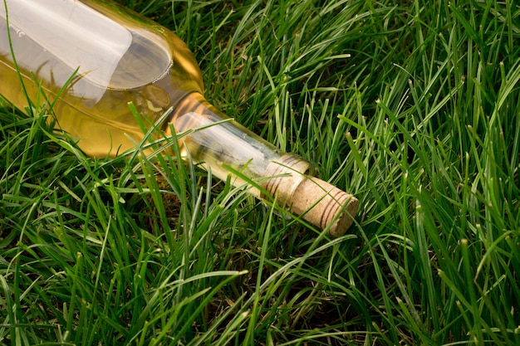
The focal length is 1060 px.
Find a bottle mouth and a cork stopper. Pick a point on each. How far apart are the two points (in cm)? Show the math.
Bottle mouth: at (286, 177), depth ~ 46.6 cm
Cork stopper: at (310, 195), depth ~ 46.5 cm
Offset across the image ~ 1.3 cm
Depth offset = 46.6 - 46.5 = 0.1 cm
Straight-line distance = sqrt(offset across the image**2 + depth offset**2) = sqrt(1.3**2 + 0.1**2) = 1.3 cm
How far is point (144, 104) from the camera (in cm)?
50.6
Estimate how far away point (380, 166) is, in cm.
50.4
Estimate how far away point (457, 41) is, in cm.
54.8
